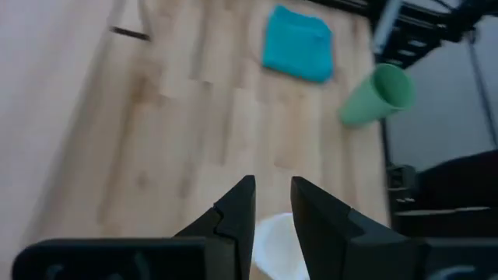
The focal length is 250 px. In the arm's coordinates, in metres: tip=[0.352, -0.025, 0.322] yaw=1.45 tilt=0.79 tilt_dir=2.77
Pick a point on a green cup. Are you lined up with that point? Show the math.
Green cup: at (377, 98)
Where the gripper would land if lowered straight down: (209, 234)
Offset right in the picture ≈ 0.285 m
Offset up in the picture ≈ 0.232 m
Picture right, in the arm's axes = (cos(yaw), sin(yaw)) = (cos(1.45), sin(1.45)) = (0.121, 0.993)
Picture up, in the arm's axes = (-sin(yaw), cos(yaw)) = (-0.993, 0.121)
Move = offset right · picture right + offset up · picture up = 0.285 · (0.121, 0.993) + 0.232 · (-0.993, 0.121) = (-0.196, 0.311) m
Goal = tip + move = (0.352, -0.025) + (-0.196, 0.311) = (0.156, 0.286) m
Length of the move = √((-0.196)² + 0.311²) = 0.368 m
Lined up (within 0.02 m)? 0.368 ≥ 0.02, so no
